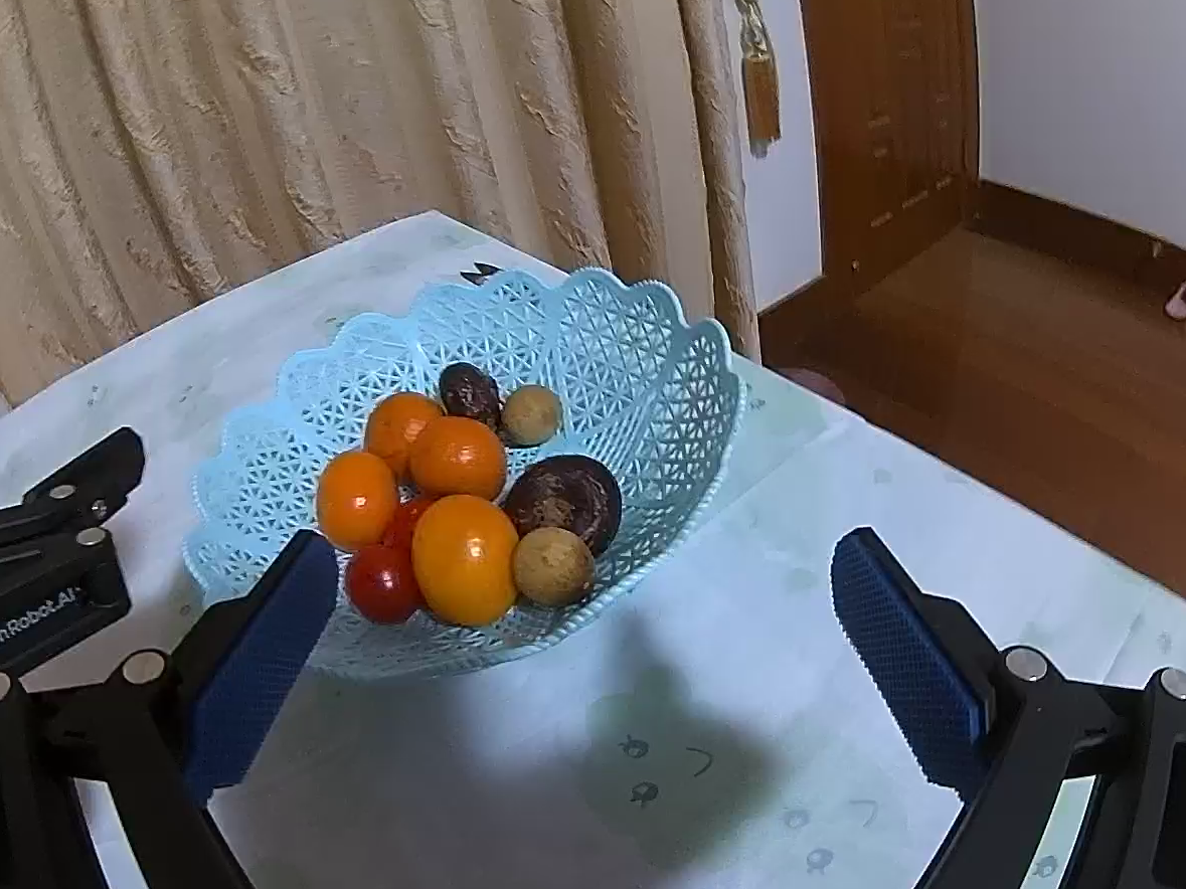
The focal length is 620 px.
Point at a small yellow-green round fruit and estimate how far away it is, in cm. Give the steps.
Position in the image: (554, 568)
Endpoints: (513, 567), (593, 567)
Size in the image = 593 − 513 = 80 px
Physical size ≈ 2.4 cm
Distance from the camera = focal length × physical size ÷ size in the image = 620 × 2.4 ÷ 80 = 18.6 cm
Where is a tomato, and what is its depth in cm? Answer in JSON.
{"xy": [381, 586], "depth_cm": 19.0}
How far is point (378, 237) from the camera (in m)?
0.566
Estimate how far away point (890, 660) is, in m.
0.080
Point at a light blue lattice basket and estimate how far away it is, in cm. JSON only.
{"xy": [649, 391], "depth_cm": 25.5}
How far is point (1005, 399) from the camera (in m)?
1.233
